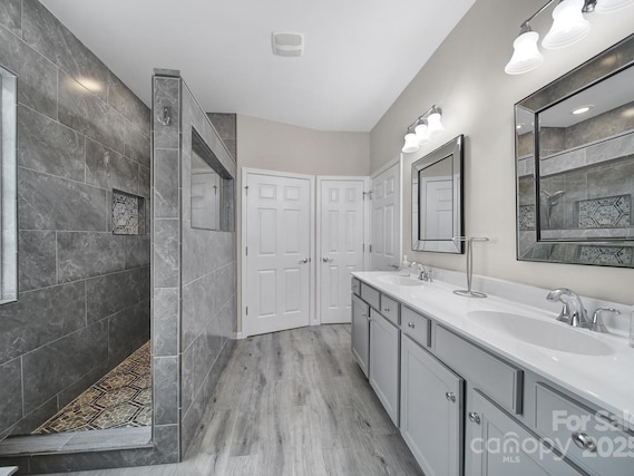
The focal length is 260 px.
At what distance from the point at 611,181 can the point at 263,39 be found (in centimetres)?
220

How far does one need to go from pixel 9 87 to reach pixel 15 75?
0.08 m

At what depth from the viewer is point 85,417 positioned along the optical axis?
166 cm

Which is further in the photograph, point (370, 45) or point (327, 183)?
point (327, 183)

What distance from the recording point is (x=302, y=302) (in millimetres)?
3510

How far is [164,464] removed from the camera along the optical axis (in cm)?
138

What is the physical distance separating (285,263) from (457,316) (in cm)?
249

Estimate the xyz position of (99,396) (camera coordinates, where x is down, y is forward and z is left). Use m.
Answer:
(1.17, 1.89, 1.61)

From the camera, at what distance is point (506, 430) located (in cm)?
81

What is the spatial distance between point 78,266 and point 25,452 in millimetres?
1096

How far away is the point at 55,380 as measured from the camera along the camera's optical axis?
5.52 ft

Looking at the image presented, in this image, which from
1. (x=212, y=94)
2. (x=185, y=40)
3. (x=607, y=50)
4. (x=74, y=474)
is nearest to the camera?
(x=607, y=50)

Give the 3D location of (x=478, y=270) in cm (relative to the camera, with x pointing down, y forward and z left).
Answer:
(20, 163, -99)

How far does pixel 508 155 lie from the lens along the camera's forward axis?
1.42 metres

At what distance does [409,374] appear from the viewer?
1398 millimetres

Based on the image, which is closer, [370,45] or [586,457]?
[586,457]

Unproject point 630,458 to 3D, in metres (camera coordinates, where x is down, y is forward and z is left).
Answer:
(0.43, 0.53, -0.61)

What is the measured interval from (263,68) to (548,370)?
106 inches

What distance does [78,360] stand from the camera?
1.88 meters

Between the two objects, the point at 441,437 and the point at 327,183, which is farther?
the point at 327,183

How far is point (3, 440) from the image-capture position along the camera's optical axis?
1.35 m

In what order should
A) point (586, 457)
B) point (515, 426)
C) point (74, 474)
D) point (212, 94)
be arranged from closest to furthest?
point (586, 457)
point (515, 426)
point (74, 474)
point (212, 94)

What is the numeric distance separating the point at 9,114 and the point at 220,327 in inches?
76.3
